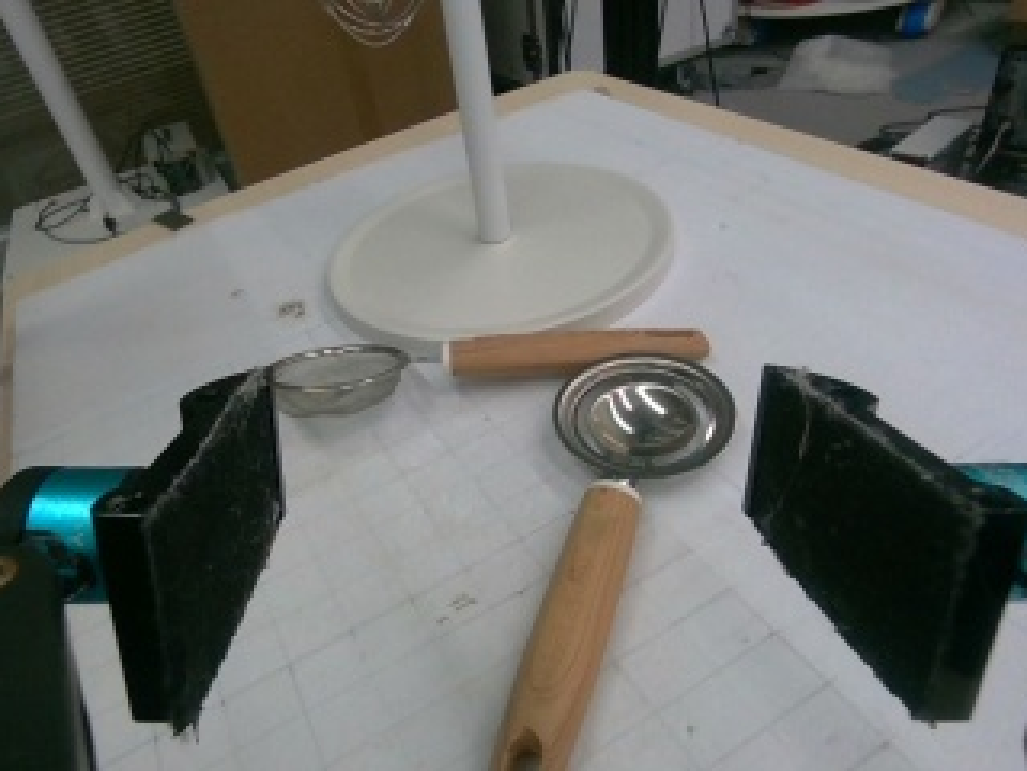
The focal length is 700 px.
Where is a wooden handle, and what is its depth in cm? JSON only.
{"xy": [563, 656], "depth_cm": 20.6}
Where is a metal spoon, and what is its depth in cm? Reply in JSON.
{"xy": [643, 412], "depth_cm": 28.6}
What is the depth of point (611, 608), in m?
0.22
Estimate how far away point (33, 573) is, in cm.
6.2
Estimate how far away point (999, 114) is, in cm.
126.8
